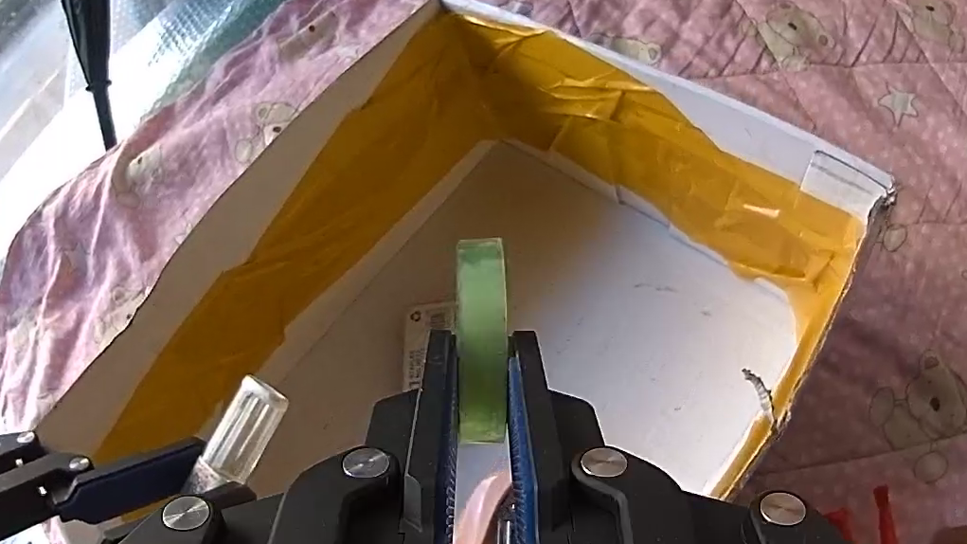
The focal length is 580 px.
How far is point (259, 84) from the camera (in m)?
0.475
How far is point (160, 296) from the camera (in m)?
0.234
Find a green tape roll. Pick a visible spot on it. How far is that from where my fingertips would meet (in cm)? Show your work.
Where the fingertips would meet: pixel (478, 358), depth ≈ 12.9 cm
Green tape roll: pixel (478, 259), depth ≈ 12.7 cm
Forward = object depth - fingertip depth = 12.7 - 12.9 = -0.2 cm
Right of the fingertips ≈ 0.0 cm
Down from the fingertips ≈ -2.3 cm
Distance = sqrt(forward^2 + right^2 + down^2) = sqrt((-0.2)^2 + 0.0^2 + (-2.3)^2) = 2.3 cm
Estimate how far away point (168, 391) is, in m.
0.258
